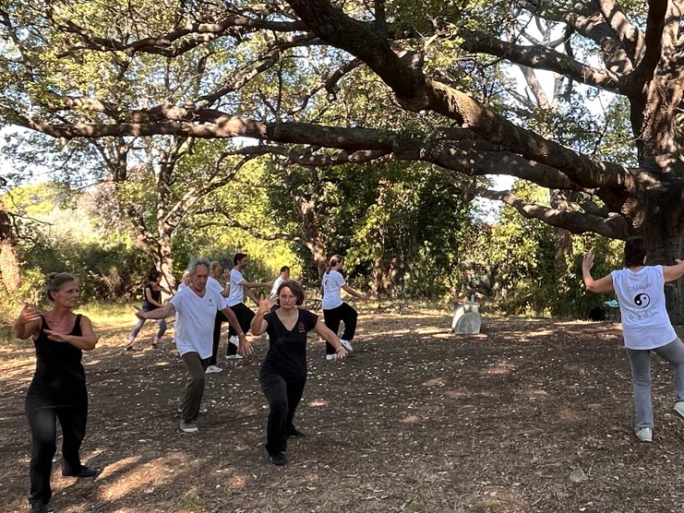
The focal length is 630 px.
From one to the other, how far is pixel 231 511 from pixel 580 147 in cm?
802

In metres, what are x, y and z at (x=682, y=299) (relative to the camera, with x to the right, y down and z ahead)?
(6.29, 0.80, 11.06)

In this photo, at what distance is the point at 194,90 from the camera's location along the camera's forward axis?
15.6 meters

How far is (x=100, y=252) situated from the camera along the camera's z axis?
23.3m

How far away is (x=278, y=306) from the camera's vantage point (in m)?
5.67

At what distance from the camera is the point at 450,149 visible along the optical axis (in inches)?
364

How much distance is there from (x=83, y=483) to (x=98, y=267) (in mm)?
18677

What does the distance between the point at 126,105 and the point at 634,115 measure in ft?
29.9

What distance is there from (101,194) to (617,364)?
15.1m

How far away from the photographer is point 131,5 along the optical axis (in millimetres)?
10698

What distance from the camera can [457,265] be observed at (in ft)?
66.1

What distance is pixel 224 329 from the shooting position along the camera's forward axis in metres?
11.9

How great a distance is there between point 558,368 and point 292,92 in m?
9.37

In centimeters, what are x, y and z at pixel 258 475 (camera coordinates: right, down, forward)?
(-63, 173, 530)

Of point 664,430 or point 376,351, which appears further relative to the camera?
point 376,351

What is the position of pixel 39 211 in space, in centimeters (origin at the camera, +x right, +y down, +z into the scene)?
(-1008, -158, 2284)

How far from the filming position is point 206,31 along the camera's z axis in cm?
897

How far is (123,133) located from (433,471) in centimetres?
625

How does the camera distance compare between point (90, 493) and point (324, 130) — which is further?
point (324, 130)

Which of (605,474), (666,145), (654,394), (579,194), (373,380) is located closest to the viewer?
(605,474)

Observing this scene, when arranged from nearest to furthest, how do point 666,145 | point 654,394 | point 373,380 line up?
point 654,394 → point 373,380 → point 666,145

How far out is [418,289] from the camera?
20503mm
